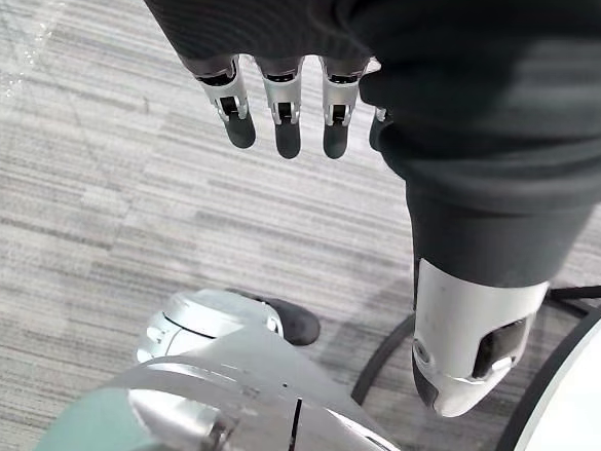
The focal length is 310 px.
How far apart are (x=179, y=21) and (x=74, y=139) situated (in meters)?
0.66

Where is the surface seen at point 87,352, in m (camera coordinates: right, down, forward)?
(-0.339, 0.204, 0.518)

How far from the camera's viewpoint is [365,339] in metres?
0.55

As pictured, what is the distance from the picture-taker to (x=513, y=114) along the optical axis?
1.81 inches

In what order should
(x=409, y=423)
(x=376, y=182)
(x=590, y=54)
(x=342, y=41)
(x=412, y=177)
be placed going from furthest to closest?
1. (x=376, y=182)
2. (x=409, y=423)
3. (x=342, y=41)
4. (x=412, y=177)
5. (x=590, y=54)

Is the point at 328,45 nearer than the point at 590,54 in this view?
No

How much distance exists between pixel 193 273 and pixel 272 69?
18.90 inches

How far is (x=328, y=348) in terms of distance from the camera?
538 millimetres

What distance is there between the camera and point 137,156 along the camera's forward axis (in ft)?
1.99

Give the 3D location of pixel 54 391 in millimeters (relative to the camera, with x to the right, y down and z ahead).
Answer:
(-381, 259, 503)

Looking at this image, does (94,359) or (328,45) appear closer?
(328,45)

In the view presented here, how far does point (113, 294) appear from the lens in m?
0.54

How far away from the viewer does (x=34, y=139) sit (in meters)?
0.60

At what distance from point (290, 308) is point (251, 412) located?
17.33 inches

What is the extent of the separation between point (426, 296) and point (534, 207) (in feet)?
0.12

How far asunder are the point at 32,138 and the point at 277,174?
44.4 cm

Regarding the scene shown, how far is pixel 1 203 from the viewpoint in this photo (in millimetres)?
561

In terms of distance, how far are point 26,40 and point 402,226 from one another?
825 millimetres

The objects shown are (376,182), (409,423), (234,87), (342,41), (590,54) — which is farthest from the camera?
(376,182)

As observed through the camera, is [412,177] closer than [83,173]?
Yes

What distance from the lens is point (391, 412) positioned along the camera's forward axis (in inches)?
20.16

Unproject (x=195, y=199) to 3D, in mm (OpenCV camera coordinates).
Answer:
(-194, -47, 594)

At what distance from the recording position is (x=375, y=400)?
0.52 m
